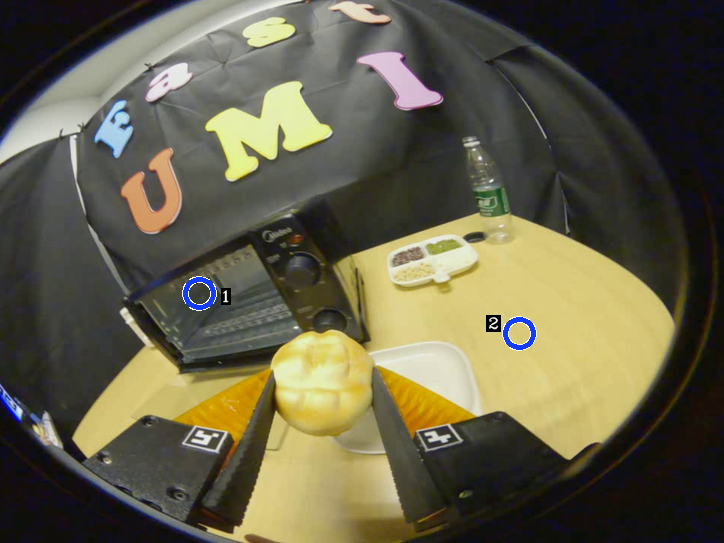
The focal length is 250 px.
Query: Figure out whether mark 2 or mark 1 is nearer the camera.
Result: Mark 2
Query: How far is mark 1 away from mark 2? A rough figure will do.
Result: 551 mm
